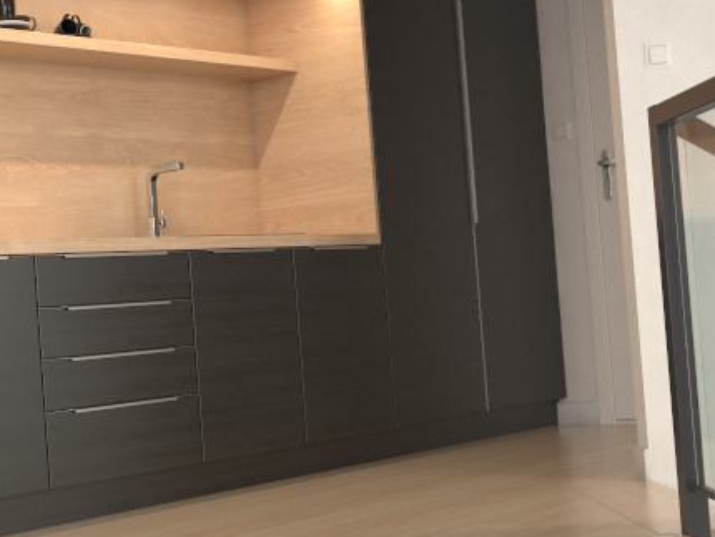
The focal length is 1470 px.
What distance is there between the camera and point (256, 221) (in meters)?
5.90

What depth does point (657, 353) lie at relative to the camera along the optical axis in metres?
4.43

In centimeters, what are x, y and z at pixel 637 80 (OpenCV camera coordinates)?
(84, -56, 445)

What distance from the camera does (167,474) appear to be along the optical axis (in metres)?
4.71

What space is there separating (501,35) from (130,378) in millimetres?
2529

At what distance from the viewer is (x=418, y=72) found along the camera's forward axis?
19.0ft

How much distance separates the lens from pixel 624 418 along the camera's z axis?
20.6 ft

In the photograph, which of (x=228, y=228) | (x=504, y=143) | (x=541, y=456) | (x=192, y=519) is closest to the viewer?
(x=192, y=519)

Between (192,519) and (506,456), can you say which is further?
(506,456)

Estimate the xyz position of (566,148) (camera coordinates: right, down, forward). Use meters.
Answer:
(0.90, -0.52, 6.42)

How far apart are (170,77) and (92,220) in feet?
2.28

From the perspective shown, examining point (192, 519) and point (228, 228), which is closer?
point (192, 519)

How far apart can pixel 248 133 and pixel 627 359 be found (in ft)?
6.12

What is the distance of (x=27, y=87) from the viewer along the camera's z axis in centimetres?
507

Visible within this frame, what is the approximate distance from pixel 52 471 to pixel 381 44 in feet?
7.24

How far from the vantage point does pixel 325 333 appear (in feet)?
17.3

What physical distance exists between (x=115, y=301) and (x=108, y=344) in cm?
14

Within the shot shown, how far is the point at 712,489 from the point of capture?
3.30 meters

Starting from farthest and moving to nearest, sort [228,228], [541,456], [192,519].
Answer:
[228,228] → [541,456] → [192,519]

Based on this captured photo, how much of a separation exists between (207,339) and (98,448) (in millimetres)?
568

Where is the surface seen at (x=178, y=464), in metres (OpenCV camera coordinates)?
(-0.57, 0.62, 4.69)

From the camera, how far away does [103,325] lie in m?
4.49

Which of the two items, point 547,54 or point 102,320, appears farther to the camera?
point 547,54
